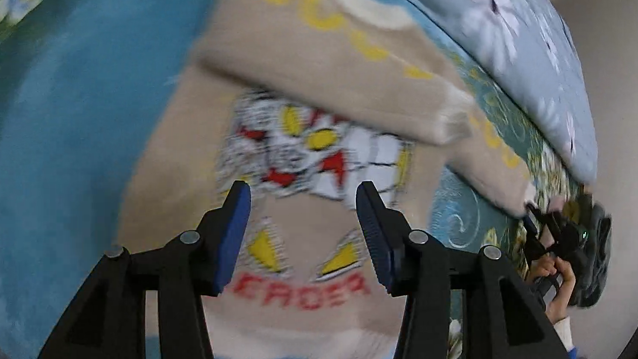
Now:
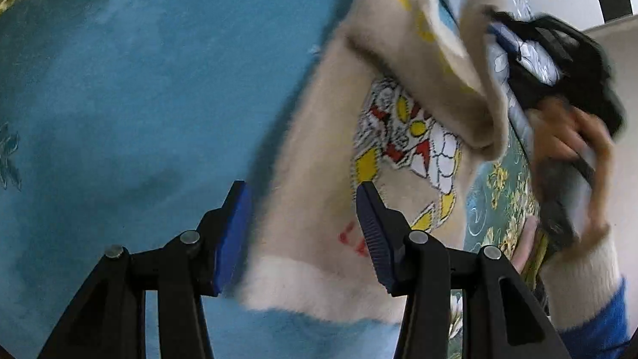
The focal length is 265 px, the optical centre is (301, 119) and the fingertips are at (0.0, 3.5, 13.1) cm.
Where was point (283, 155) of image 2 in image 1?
[127, 202]
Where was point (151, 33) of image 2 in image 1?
[42, 105]
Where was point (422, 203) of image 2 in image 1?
[337, 233]
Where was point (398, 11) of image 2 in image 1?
[263, 7]
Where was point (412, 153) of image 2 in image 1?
[314, 172]
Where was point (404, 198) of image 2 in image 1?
[304, 230]
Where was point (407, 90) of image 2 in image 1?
[294, 96]
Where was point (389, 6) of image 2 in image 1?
[247, 6]
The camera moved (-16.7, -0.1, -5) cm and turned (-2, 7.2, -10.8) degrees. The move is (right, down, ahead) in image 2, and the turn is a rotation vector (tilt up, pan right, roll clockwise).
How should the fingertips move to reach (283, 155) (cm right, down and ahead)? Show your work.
Same point in image 1: (127, 202)
Lens distortion: too large to triangulate
Depth by eye ≈ 23.1 cm
Right of the camera = (x - centre x) * depth / focal length = (283 - 301) * 23.1 / 265 = -1.6 cm
Down from the camera = (y - centre y) * depth / focal length = (155 - 119) * 23.1 / 265 = 3.1 cm
From the fingertips = (right, down, depth) - fingertips = (-1.6, 3.1, 23.1) - (0.0, 3.5, 13.1) = (-1.6, -0.4, 10.0) cm
Would the fingertips close on that exact spot? no
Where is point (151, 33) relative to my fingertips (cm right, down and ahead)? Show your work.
Same point in image 1: (42, 105)
Lens distortion: too large to triangulate
Depth by eye ≈ 19.7 cm
Right of the camera ≈ -13.3 cm
Down from the camera ≈ -7.6 cm
From the fingertips = (right, down, depth) - fingertips = (-13.3, -7.6, 19.7) - (0.0, 3.5, 13.1) = (-13.3, -11.1, 6.6) cm
Would the fingertips close on that exact spot? no
